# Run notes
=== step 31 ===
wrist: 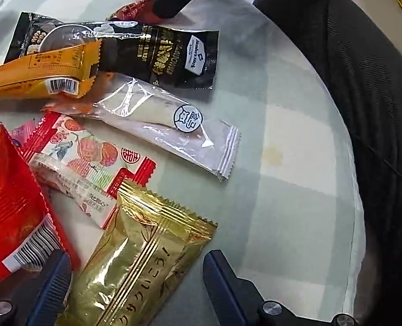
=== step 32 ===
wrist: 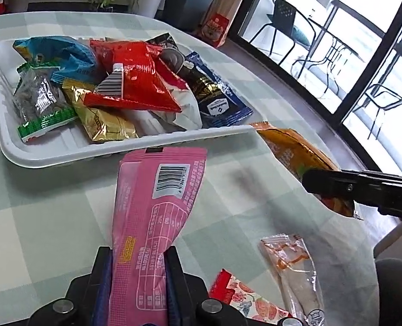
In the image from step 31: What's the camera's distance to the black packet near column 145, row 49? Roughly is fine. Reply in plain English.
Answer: The photo places the black packet near column 145, row 49 at a depth of 16 centimeters.
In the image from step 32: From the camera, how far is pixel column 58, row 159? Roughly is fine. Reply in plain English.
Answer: From the lens, pixel column 58, row 159 is about 16 centimeters away.
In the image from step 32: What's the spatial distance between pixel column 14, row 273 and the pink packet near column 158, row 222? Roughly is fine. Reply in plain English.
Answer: Taking depth into account, pixel column 14, row 273 and the pink packet near column 158, row 222 are 10 centimeters apart.
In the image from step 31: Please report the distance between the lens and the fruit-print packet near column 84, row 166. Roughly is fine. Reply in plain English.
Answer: The fruit-print packet near column 84, row 166 has a depth from the camera of 13 centimeters.
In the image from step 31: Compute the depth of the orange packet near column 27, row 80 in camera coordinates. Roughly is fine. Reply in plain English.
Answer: By my estimate, the orange packet near column 27, row 80 is 13 centimeters from the camera.
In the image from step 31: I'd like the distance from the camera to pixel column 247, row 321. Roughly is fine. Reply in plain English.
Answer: From where the picture was taken, pixel column 247, row 321 is about 7 centimeters away.
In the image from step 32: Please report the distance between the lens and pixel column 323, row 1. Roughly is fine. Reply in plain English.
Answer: Pixel column 323, row 1 has a depth from the camera of 306 centimeters.
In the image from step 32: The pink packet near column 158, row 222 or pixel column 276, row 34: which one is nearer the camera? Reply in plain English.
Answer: Between the pink packet near column 158, row 222 and pixel column 276, row 34, the one that comes first in depth is the pink packet near column 158, row 222.
